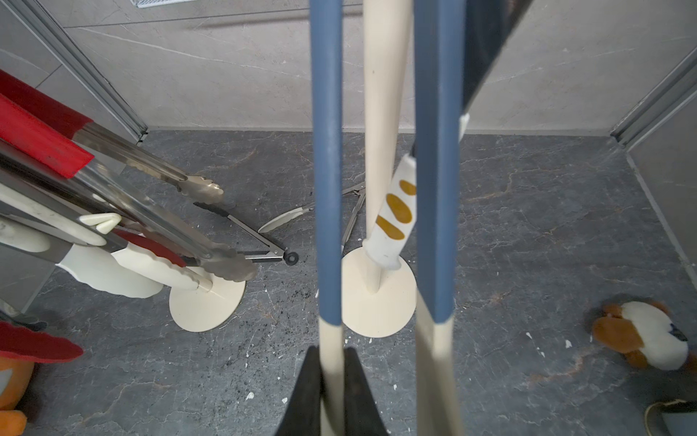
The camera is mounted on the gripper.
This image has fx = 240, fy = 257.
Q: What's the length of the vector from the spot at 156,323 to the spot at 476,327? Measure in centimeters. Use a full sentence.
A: The actual distance between the spot at 156,323 and the spot at 476,327 is close to 52.2 cm.
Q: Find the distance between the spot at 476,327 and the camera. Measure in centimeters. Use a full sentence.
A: Seen from the camera, the spot at 476,327 lies at a depth of 36.3 cm.
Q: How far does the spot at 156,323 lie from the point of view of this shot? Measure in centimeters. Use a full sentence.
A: The z-distance from the camera to the spot at 156,323 is 42.0 cm.
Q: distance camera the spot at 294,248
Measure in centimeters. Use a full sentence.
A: The spot at 294,248 lies at roughly 45.8 cm from the camera.
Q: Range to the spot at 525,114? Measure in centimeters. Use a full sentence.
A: The spot at 525,114 has a depth from the camera of 50.3 cm.
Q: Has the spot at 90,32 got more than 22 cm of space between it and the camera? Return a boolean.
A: true
